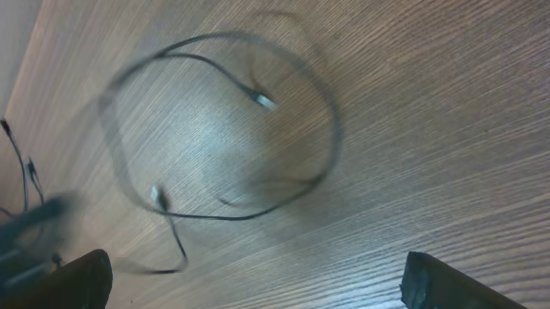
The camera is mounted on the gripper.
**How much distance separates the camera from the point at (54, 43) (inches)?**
approximately 18 inches

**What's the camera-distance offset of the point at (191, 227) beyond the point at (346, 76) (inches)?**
approximately 6 inches

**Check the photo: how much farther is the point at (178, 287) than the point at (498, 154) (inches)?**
approximately 9 inches

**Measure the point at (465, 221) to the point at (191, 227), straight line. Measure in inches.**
approximately 12 inches

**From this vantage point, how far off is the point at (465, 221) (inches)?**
approximately 9 inches

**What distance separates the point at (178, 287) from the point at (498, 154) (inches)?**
approximately 16 inches

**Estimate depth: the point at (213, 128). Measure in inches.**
approximately 13 inches

